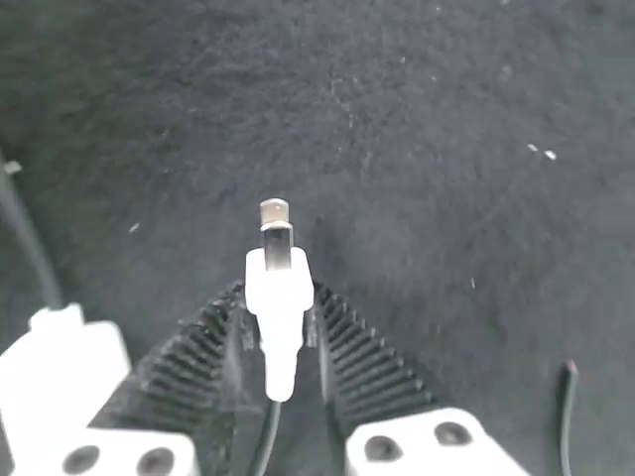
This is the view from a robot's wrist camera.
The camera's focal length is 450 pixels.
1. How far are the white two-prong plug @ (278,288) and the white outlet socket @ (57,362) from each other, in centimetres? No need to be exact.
7
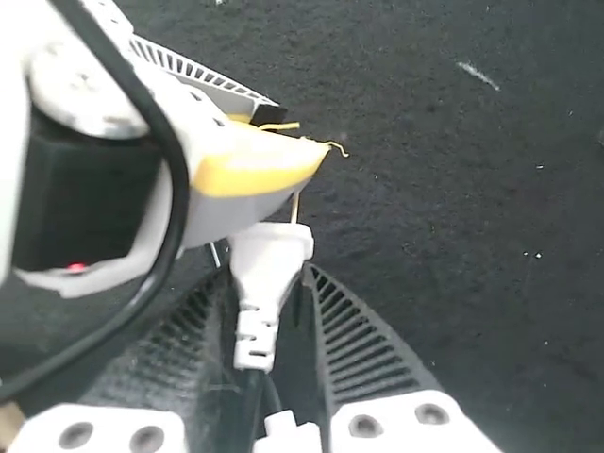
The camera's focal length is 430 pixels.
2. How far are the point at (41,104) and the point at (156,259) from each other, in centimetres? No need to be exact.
4
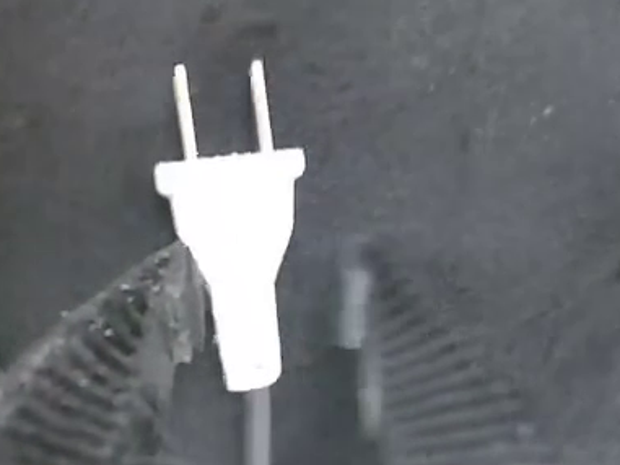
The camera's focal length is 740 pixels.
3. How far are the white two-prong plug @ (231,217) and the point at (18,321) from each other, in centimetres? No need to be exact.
5
